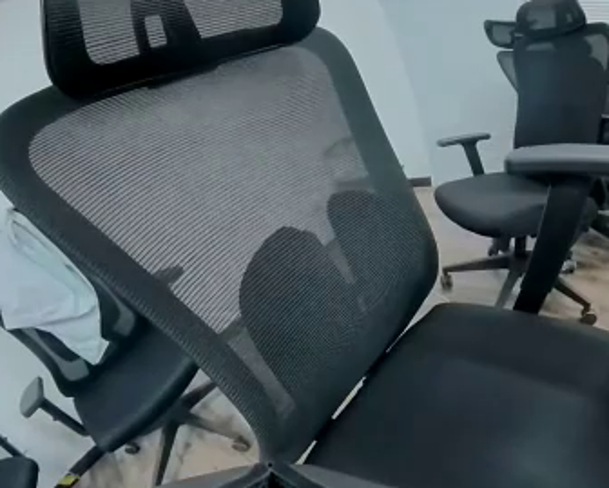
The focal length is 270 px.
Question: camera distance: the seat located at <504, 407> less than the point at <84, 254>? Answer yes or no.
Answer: no

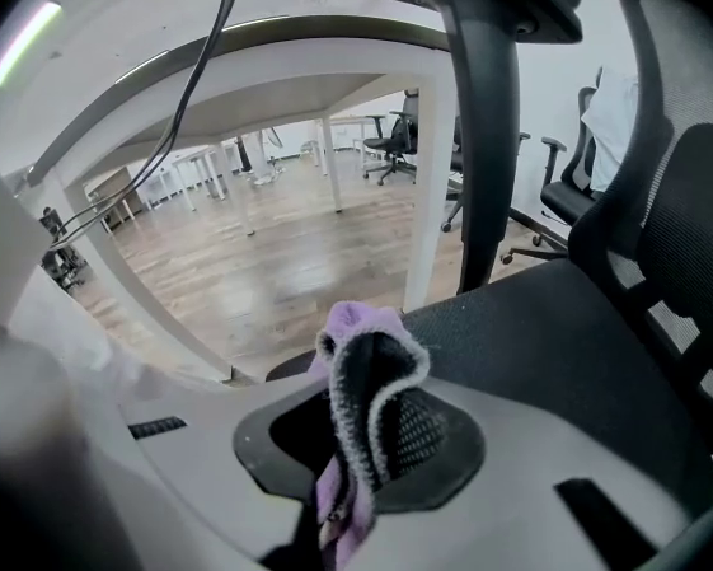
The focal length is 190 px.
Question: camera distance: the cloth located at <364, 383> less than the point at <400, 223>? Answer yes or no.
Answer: yes

